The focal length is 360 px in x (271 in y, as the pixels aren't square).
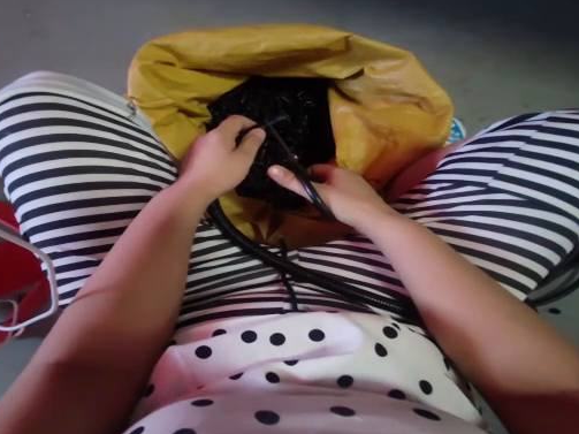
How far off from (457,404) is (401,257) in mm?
151

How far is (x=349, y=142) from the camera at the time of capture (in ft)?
1.968

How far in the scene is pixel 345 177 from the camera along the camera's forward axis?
39.6 cm

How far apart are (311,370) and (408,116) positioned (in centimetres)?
49.8

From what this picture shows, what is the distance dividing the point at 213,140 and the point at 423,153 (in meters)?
0.341

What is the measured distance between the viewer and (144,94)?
508mm

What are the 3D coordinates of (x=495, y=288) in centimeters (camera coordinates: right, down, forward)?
(16.9, 7.8, 31.7)

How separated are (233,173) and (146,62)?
0.964 ft

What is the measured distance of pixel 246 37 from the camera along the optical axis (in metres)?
0.516

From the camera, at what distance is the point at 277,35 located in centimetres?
52.5

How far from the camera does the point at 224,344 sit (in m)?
0.266

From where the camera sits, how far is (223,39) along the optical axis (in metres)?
0.513

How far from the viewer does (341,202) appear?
365 mm

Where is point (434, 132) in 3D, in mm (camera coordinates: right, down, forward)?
(210, -164, 559)

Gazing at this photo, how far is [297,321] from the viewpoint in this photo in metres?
0.282

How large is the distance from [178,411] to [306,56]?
1.989 ft

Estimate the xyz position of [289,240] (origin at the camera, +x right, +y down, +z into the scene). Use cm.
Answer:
(-0.1, 5.2, 61.0)
